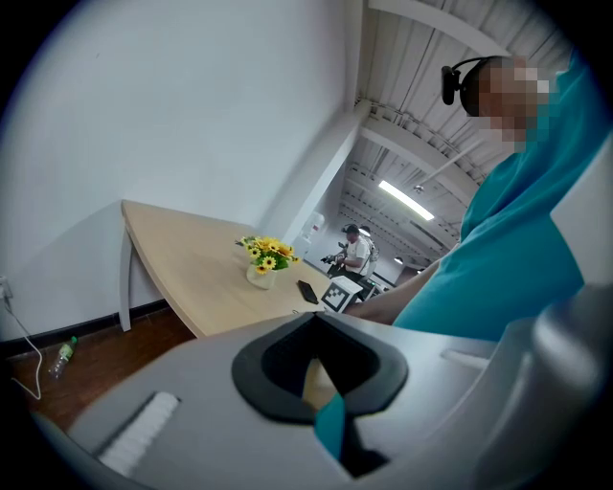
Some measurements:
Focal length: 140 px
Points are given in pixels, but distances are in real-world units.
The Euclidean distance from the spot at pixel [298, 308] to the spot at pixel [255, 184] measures 0.94 meters.
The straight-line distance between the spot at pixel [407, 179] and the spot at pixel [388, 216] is 1.83 meters.
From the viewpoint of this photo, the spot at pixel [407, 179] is 2.47 meters away.
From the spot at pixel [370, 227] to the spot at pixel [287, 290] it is 4.56 meters.
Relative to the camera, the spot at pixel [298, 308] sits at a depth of 0.50 meters.
